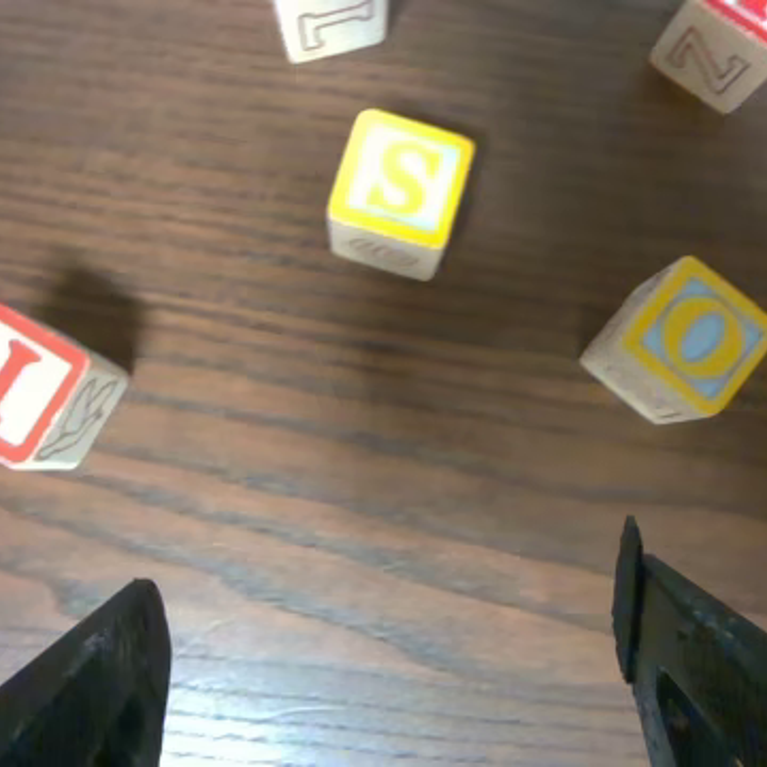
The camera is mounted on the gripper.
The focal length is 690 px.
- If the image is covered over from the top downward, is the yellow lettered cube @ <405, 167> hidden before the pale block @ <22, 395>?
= yes
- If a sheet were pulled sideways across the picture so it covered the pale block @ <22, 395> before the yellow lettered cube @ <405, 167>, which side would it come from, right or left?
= left
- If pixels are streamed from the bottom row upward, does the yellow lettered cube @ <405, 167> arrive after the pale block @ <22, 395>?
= yes
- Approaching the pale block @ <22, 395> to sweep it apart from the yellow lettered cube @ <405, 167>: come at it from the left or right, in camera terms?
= right
